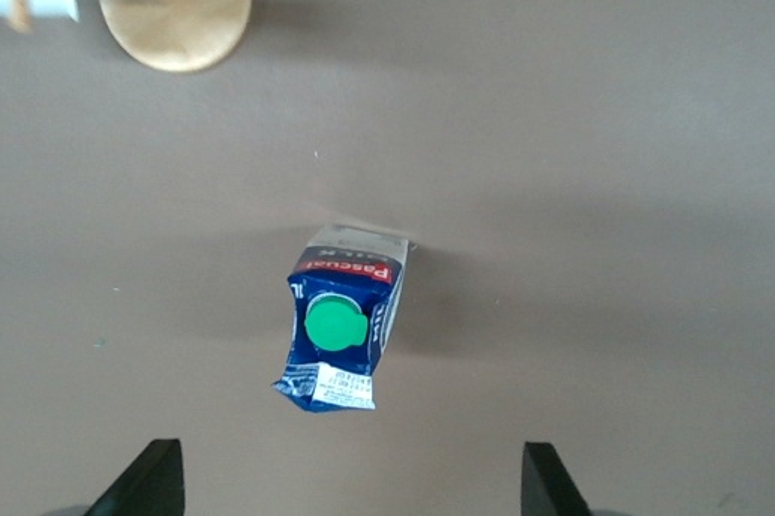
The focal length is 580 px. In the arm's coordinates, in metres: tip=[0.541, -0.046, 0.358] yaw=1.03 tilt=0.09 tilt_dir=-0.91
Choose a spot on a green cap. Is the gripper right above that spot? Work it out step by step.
Green cap: pixel (335, 324)
Spot straight below the gripper: (381, 310)
Offset right in the picture ≈ -0.026 m
Offset up in the picture ≈ -0.007 m
Picture right, in the arm's axes = (cos(yaw), sin(yaw)) = (cos(1.03), sin(1.03)) = (0.515, 0.857)
Picture up, in the arm's axes = (-sin(yaw), cos(yaw)) = (-0.857, 0.515)
Move = offset right × picture right + offset up × picture up = -0.026 × (0.515, 0.857) + (-0.007) × (-0.857, 0.515) = (-0.007, -0.026) m
New position = tip + move = (0.541, -0.046) + (-0.007, -0.026) = (0.534, -0.072) m
Distance to move = √((-0.007)² + (-0.026)²) = 0.027 m
Lined up (within 0.02 m)? 0.027 ≥ 0.02, so no
